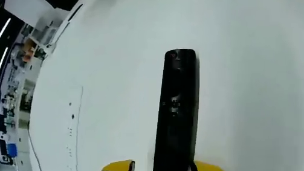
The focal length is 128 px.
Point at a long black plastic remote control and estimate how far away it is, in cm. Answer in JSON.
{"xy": [175, 116], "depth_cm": 12.6}
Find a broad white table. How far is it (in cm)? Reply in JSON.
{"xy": [267, 63], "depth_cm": 11.6}
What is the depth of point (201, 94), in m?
0.14
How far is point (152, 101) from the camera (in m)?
0.16
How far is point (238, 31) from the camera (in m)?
0.14
